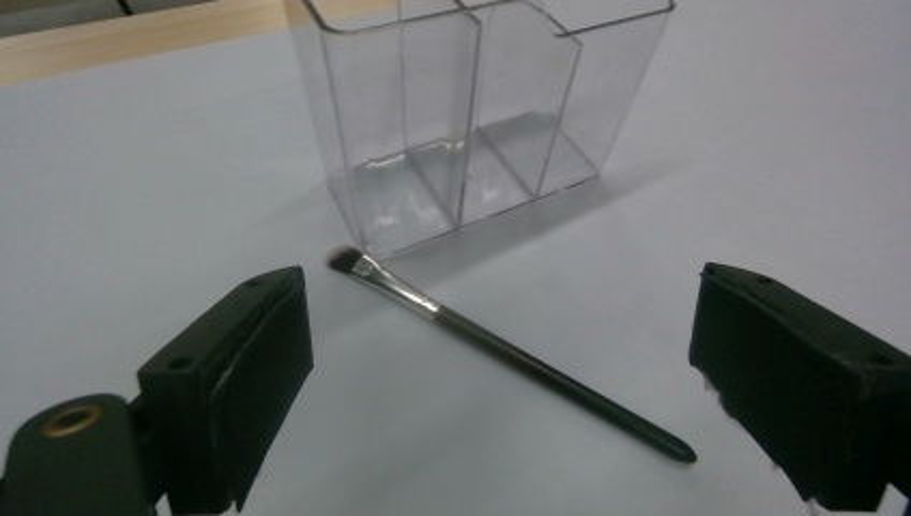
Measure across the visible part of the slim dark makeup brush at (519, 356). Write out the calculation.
True size: about 15.7 cm
Edges: (334, 253), (694, 454)
Apparent size = sqrt((694 - 334)^2 + (454 - 253)^2) = 412 px
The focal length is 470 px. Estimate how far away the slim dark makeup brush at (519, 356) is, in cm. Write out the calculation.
Distance = focal length * true size / apparent size = 470 * 15.7 / 412 = 17.9 cm
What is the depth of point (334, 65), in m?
0.129
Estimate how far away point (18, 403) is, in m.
0.160
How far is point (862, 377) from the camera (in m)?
0.062
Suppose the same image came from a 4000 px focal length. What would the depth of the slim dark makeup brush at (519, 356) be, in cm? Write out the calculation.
Distance = focal length * true size / apparent size = 4000 * 15.7 / 412 = 152.4 cm
